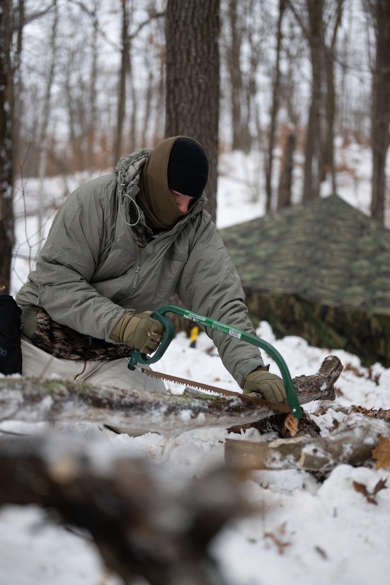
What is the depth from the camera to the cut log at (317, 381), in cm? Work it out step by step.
Edge pixels: (292, 379), (337, 379)
Actual size across the view: about 26.3 cm
Size in pixels = 337 - 292 = 45 px
Focal length: about 440 px
Distance = focal length * actual size / size in pixels = 440 * 26.3 / 45 = 257.2 cm
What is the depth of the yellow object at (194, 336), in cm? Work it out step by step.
Edge pixels: (197, 325), (192, 347)
Actual size across the view: about 24.6 cm
Size in pixels = sqrt((197 - 192)^2 + (347 - 325)^2) = 23 px
Distance = focal length * actual size / size in pixels = 440 * 24.6 / 23 = 470.6 cm
